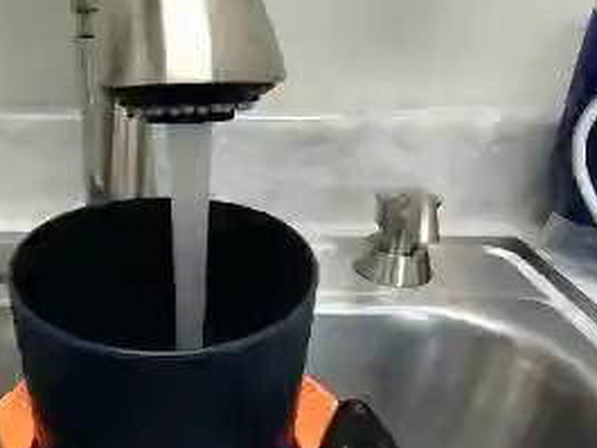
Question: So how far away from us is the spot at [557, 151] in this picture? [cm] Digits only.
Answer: 47.3

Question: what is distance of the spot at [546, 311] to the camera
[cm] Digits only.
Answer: 38.8

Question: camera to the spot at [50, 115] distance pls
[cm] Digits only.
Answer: 41.1

